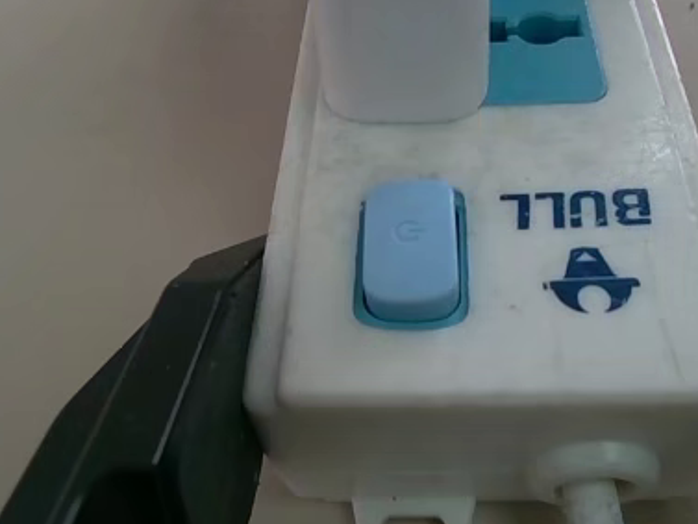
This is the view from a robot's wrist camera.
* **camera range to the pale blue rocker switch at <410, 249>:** 8.5 cm.
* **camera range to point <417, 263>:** 8.4 cm.
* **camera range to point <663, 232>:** 8.6 cm.
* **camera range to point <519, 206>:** 9.1 cm.
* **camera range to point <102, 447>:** 6.5 cm.
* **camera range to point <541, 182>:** 9.3 cm.
